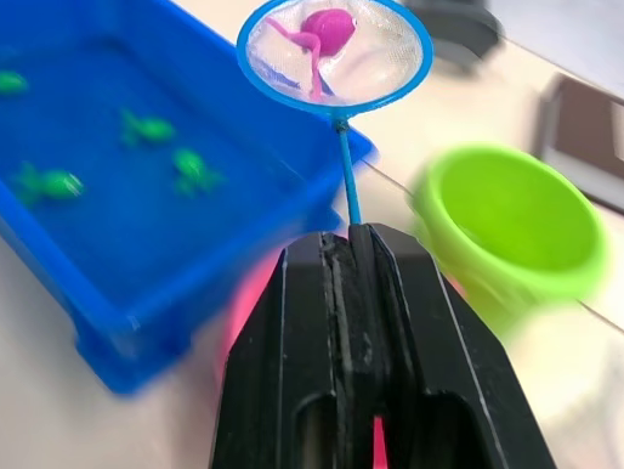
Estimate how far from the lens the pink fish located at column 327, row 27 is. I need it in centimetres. Roughly 18 cm
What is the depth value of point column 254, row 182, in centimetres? Roughly 34 cm
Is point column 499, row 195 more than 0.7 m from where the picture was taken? Nope
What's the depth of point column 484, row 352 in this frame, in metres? Roughly 0.06 m
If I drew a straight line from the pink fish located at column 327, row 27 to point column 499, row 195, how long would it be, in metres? Roughly 0.18 m
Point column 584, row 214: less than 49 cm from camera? Yep
